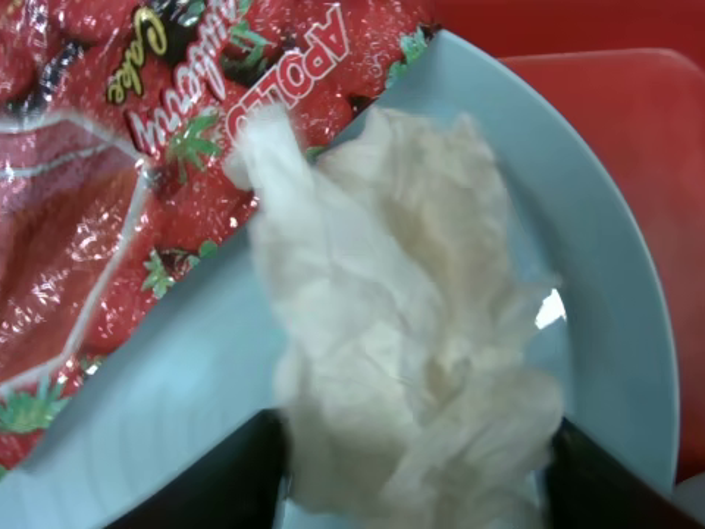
Looking at the image, is the light blue bowl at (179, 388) situated on the gripper's left or right?
Left.
What depth does the camera see the light blue bowl at (centimetres)? No need to be exact. Say it as you would aloud.
Eleven centimetres.
